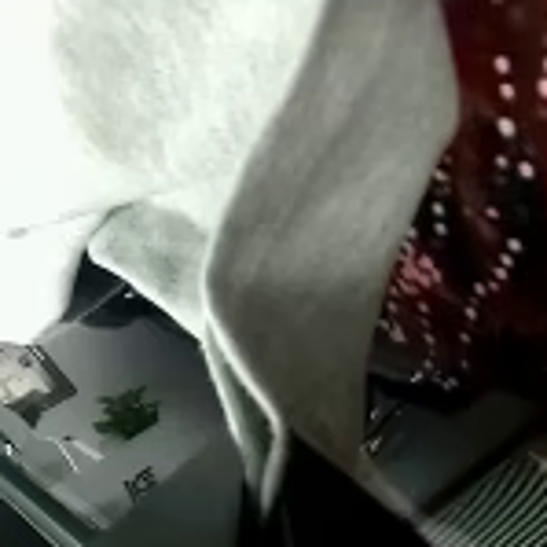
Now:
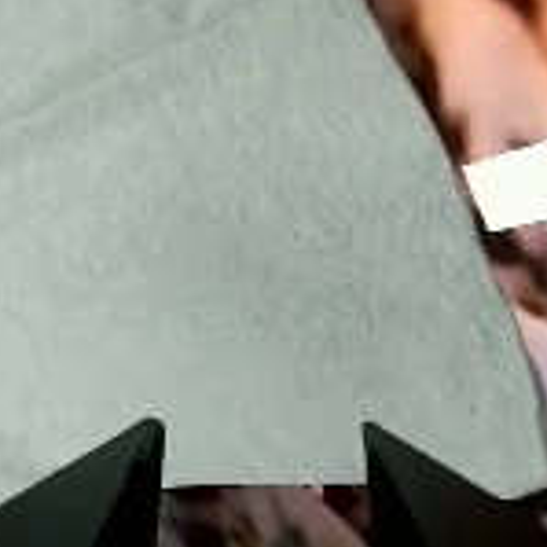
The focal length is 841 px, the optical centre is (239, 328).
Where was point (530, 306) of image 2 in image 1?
out of view
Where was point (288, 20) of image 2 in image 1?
out of view
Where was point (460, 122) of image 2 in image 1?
out of view
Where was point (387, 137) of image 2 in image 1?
out of view
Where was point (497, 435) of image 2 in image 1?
out of view
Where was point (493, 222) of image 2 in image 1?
out of view
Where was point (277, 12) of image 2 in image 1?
out of view
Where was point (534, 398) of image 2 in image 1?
out of view
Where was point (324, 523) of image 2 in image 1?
out of view
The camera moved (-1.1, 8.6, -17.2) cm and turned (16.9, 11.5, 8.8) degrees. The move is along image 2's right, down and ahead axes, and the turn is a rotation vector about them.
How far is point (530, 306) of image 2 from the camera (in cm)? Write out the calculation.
In image 1: out of view, so can't triangulate
Depth by eye ≈ 29.1 cm
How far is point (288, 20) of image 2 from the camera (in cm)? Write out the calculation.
In image 1: out of view, so can't triangulate
Depth by eye ≈ 30.1 cm
